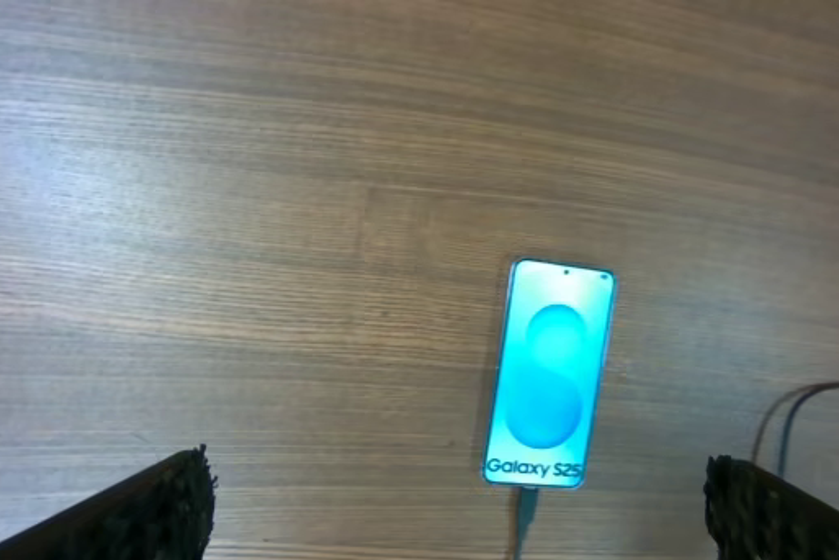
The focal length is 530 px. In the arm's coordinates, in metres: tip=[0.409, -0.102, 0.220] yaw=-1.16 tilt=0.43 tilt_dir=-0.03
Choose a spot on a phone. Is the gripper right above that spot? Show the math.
Phone: at (561, 295)
Spot straight below the gripper: (394, 325)
Gap right in the image: about 0.105 m
Gap up in the image: about 0.019 m
Image right, in the arm's axes = (cos(yaw), sin(yaw)) = (cos(-1.16), sin(-1.16)) = (0.399, -0.917)
Image up, in the arm's axes = (-sin(yaw), cos(yaw)) = (0.917, 0.399)
Move = gap right * image right + gap up * image up = 0.105 * (0.399, -0.917) + 0.019 * (0.917, 0.399) = (0.059, -0.089) m
Target = tip + move = (0.409, -0.102) + (0.059, -0.089) = (0.468, -0.191) m
Length of the move = sqrt(0.059^2 + (-0.089)^2) = 0.107 m
Lined up (within 0.02 m)? 0.107 >= 0.02, so no
